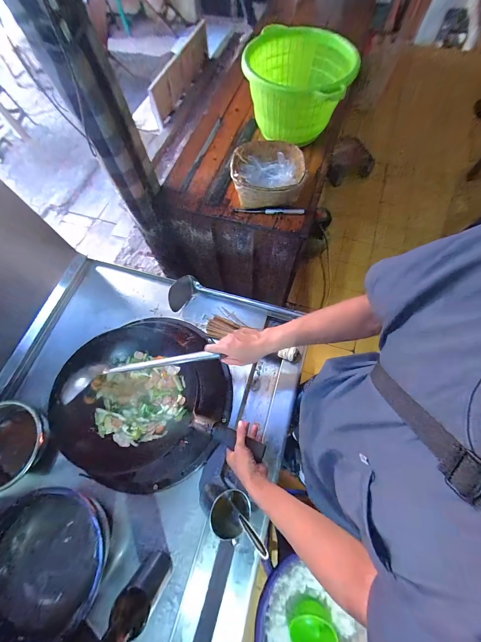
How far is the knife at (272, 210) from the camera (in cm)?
80.3
